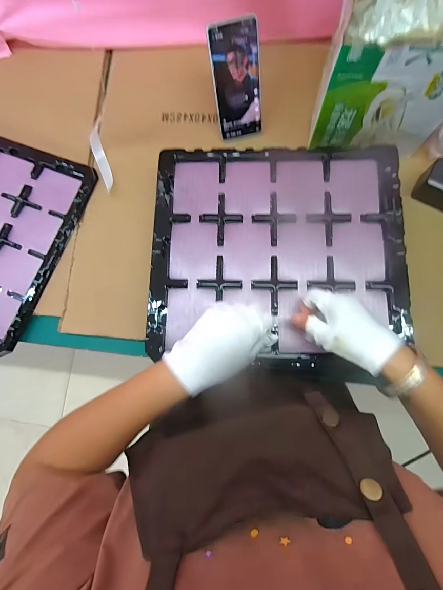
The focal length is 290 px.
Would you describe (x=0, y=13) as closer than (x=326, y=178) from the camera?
No

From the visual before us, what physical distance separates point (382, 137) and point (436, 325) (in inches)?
13.27

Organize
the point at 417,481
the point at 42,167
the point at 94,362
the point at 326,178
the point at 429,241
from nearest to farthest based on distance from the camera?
the point at 417,481 < the point at 326,178 < the point at 429,241 < the point at 42,167 < the point at 94,362

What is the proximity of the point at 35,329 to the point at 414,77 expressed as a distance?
0.684 m

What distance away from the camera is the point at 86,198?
0.556 m

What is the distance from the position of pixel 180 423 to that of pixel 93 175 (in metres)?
0.475

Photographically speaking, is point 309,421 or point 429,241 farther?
point 429,241

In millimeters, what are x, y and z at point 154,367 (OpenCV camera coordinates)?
(-89, 97, 391)

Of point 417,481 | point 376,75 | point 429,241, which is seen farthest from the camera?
point 429,241

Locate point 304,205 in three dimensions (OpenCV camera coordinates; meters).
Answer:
(0.130, -0.139, 0.455)

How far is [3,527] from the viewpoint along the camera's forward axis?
0.915ft

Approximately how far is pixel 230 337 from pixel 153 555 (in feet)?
0.681

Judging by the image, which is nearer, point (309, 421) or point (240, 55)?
point (309, 421)

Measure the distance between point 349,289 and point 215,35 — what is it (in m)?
0.430

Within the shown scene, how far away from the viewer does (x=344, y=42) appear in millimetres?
346

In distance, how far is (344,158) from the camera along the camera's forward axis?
1.502ft

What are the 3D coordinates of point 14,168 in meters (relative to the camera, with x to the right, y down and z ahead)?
(-0.403, -0.246, 0.569)

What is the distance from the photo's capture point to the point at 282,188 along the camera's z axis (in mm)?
465

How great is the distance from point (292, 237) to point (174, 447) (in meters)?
0.327

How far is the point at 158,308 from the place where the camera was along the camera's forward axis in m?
0.439

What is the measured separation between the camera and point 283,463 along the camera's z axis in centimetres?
28.2

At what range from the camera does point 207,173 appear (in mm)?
476

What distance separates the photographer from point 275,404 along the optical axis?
1.124ft
